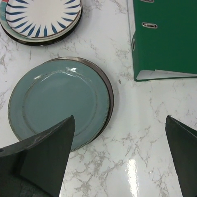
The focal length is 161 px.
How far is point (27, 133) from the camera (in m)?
0.340
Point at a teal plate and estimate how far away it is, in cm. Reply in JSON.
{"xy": [58, 100], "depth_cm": 37.9}
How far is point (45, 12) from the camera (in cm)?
43.1
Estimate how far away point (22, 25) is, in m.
0.416
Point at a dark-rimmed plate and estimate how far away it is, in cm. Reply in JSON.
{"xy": [110, 92], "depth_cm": 37.7}
